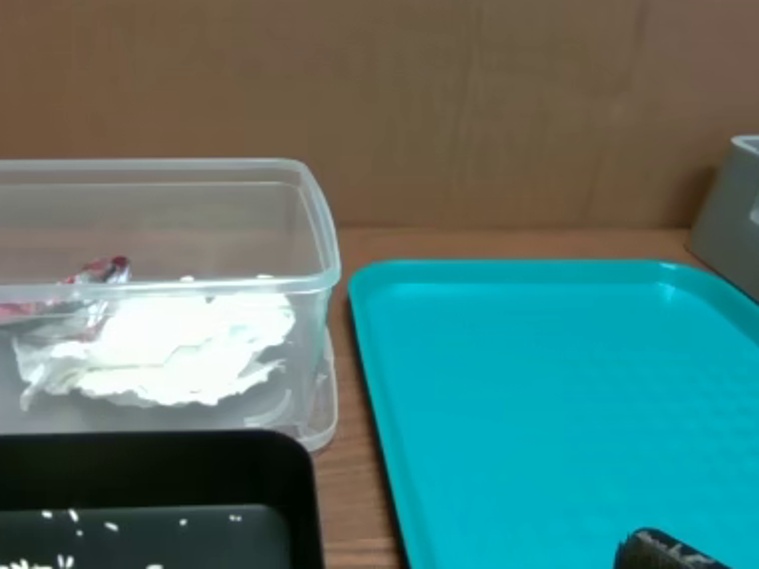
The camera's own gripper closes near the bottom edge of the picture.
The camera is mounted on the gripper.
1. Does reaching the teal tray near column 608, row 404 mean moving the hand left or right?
Right
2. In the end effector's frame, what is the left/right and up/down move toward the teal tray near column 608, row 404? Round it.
18 cm right and 14 cm down
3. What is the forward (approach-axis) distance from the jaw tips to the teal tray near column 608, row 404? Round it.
26 cm
